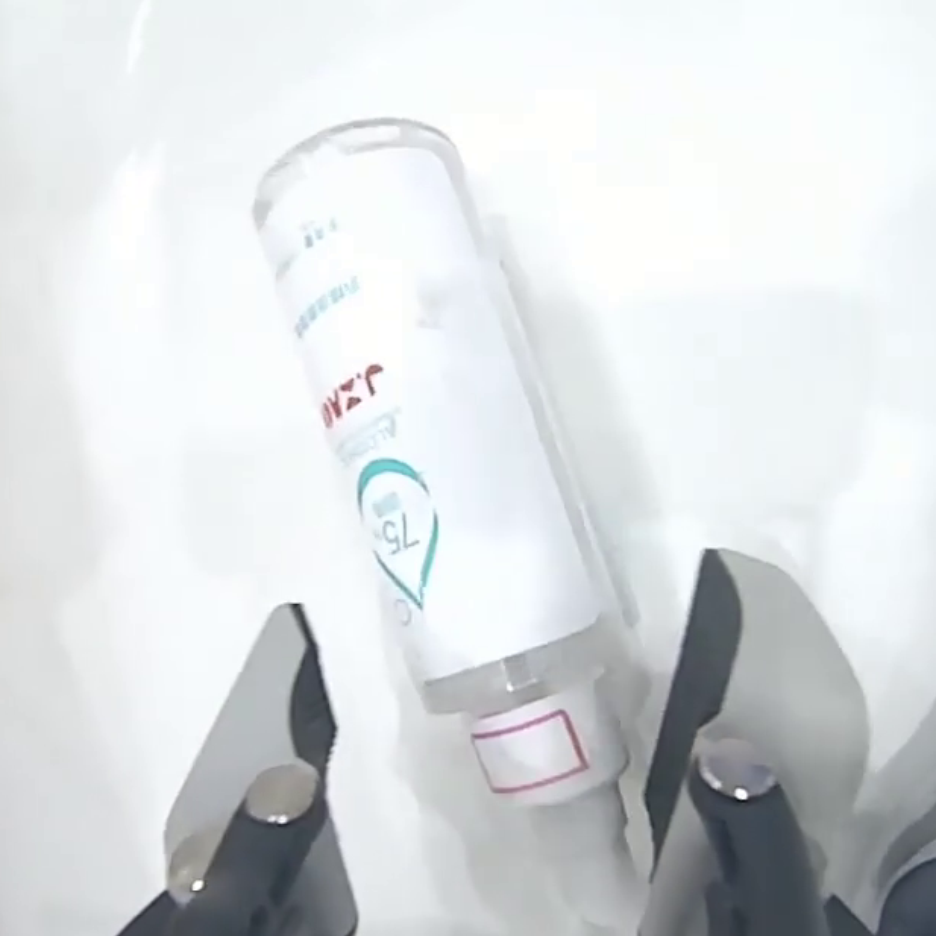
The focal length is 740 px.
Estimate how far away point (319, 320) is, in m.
0.12
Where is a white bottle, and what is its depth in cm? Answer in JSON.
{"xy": [396, 299], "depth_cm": 11.2}
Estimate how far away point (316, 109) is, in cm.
16.1
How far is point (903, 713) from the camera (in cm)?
13.1
